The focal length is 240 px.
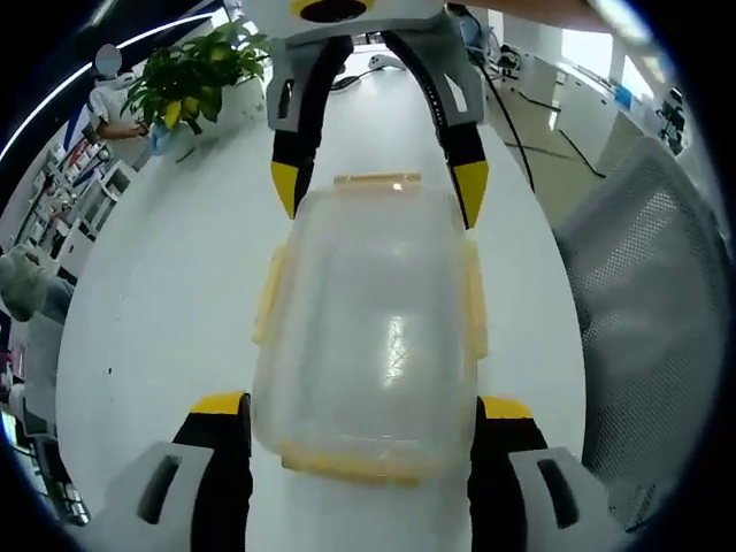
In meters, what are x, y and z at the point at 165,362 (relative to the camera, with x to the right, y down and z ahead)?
(-0.229, 0.090, 0.197)

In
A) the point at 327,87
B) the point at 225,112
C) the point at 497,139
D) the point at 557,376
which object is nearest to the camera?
the point at 327,87

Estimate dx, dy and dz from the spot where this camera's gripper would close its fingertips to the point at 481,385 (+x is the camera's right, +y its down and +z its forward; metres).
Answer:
(0.089, 0.025, 0.030)

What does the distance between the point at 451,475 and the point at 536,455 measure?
10.8cm

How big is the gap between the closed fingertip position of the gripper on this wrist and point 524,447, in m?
0.090

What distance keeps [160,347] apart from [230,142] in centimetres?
45.7

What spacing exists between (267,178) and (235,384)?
0.894 ft

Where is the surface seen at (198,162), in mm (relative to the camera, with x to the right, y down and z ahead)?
(-386, -281, 414)

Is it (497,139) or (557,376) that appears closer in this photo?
(557,376)

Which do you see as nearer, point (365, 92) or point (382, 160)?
point (382, 160)

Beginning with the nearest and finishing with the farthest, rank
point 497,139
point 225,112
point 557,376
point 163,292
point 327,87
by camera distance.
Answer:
point 327,87 < point 557,376 < point 163,292 < point 497,139 < point 225,112

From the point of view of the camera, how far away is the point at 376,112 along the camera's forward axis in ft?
1.195

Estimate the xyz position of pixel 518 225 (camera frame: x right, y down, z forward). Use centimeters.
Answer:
(15.9, -6.1, 21.2)

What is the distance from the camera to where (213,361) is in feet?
0.630

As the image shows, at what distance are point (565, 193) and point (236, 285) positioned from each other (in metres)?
2.004

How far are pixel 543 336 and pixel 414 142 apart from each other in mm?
293

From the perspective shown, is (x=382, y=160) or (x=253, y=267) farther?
(x=382, y=160)

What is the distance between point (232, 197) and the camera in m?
0.304

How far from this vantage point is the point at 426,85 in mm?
92

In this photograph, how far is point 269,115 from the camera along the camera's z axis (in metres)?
0.114

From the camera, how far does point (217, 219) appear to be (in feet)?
0.940

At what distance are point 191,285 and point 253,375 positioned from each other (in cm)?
14.9

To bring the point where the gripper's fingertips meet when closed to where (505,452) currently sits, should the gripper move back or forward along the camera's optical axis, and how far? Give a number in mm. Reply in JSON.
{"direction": "back", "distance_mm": 68}

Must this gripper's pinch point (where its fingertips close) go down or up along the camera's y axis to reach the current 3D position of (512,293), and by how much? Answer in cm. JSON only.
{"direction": "up", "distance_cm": 4.2}

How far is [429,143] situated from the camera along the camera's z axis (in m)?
0.294

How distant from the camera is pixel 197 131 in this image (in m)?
0.445

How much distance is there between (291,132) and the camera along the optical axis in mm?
121
